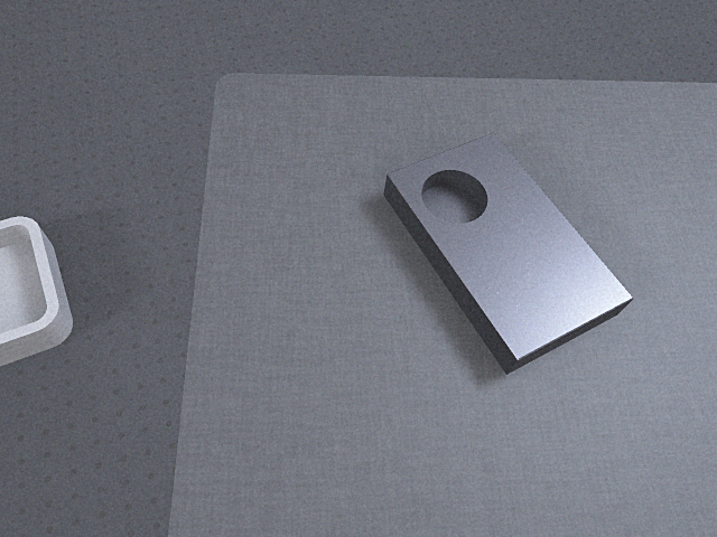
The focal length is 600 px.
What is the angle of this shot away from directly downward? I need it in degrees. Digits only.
31
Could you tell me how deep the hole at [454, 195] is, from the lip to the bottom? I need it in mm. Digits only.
11
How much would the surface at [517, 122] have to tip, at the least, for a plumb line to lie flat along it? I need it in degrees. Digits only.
90
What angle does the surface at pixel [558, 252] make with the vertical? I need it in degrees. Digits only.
90
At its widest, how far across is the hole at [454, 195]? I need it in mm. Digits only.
29
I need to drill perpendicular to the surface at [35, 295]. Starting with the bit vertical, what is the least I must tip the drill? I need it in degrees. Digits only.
0
